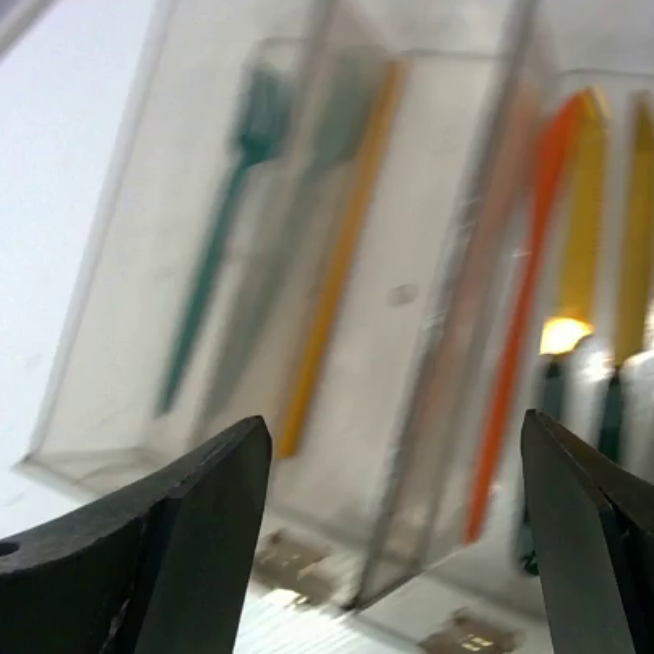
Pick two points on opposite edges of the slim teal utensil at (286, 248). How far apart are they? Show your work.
Actual size: about 16.9 cm
Edge pixels: (219, 410), (362, 70)
Size in the image = sqrt((362 - 219)^2 + (410 - 70)^2) = 369 px
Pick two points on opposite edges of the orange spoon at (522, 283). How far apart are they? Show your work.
Actual size: about 16.7 cm
Edge pixels: (469, 503), (568, 100)
Size in the image = sqrt((568 - 469)^2 + (503 - 100)^2) = 415 px
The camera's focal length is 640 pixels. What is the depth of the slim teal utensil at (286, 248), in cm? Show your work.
Depth = focal length * actual size / size in the image = 640 * 16.9 / 369 = 29.3 cm
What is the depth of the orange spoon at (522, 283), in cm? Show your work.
Depth = focal length * actual size / size in the image = 640 * 16.7 / 415 = 25.8 cm
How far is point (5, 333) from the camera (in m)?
0.366
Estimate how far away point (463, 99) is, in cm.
27.8
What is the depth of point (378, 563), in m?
0.216
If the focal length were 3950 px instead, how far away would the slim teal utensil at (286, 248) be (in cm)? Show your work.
Depth = focal length * actual size / size in the image = 3950 * 16.9 / 369 = 180.9 cm
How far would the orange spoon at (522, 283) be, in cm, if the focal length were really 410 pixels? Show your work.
Depth = focal length * actual size / size in the image = 410 * 16.7 / 415 = 16.5 cm
